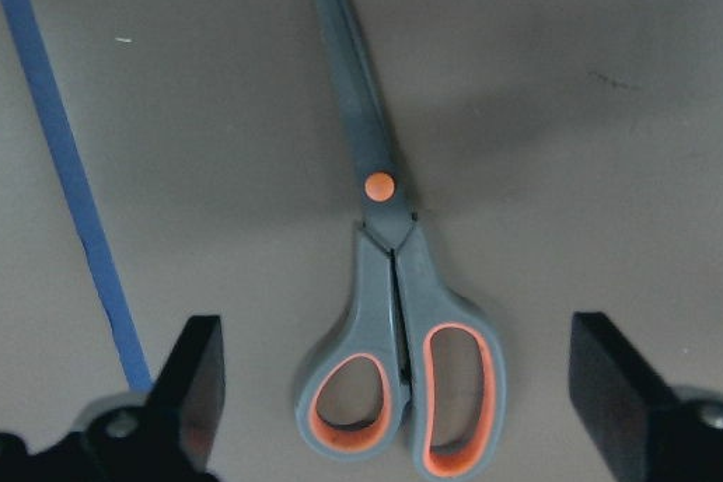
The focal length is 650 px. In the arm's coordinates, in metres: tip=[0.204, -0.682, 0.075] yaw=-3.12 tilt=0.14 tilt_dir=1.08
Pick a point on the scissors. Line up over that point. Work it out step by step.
Scissors: pixel (400, 297)
Where the gripper would land: (391, 269)
Offset right in the picture ≈ 0.003 m
Offset up in the picture ≈ -0.012 m
Picture right, in the arm's axes = (cos(yaw), sin(yaw)) = (cos(-3.12), sin(-3.12)) = (-1.000, -0.022)
Picture up, in the arm's axes = (-sin(yaw), cos(yaw)) = (0.022, -1.000)
Move = offset right × picture right + offset up × picture up = 0.003 × (-1.000, -0.022) + (-0.012) × (0.022, -1.000) = (-0.003, 0.012) m
Target = tip + move = (0.204, -0.682) + (-0.003, 0.012) = (0.201, -0.670) m
Length of the move = √((-0.003)² + 0.012²) = 0.012 m
Already lined up (within 0.02 m)? 0.012 < 0.02, so yes
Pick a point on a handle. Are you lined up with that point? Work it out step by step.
Handle: pixel (369, 329)
Where the gripper would land: (391, 269)
Offset right in the picture ≈ -0.008 m
Offset up in the picture ≈ -0.023 m
Picture right, in the arm's axes = (cos(yaw), sin(yaw)) = (cos(-3.12), sin(-3.12)) = (-1.000, -0.022)
Picture up, in the arm's axes = (-sin(yaw), cos(yaw)) = (0.022, -1.000)
Move = offset right × picture right + offset up × picture up = -0.008 × (-1.000, -0.022) + (-0.023) × (0.022, -1.000) = (0.007, 0.023) m
Target = tip + move = (0.204, -0.682) + (0.007, 0.023) = (0.211, -0.659) m
Length of the move = √(0.007² + 0.023²) = 0.024 m
Lined up (within 0.02 m)? 0.024 ≥ 0.02, so no
